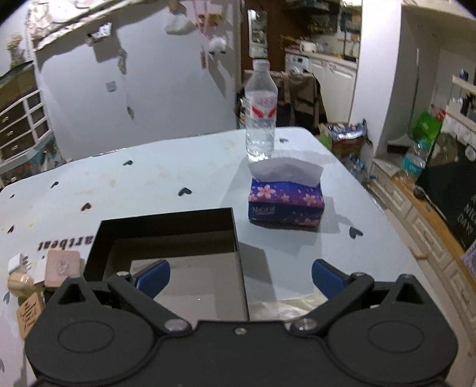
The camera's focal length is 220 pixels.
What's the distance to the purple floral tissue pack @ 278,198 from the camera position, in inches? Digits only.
12.4
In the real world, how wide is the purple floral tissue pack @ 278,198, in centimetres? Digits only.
10.9
